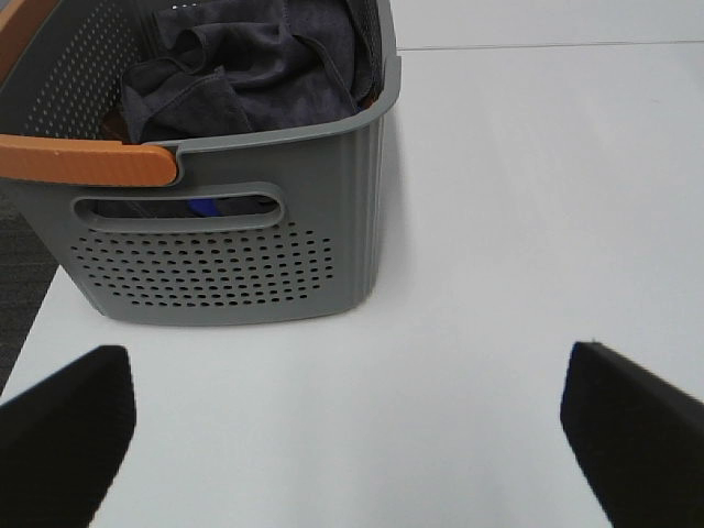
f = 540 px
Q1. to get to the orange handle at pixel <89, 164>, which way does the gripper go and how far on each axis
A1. Left: 130 millimetres, up: 10 millimetres and forward: 174 millimetres.

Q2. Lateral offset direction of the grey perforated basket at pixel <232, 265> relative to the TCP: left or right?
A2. Left.

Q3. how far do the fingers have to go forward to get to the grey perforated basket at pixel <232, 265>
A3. 230 millimetres.

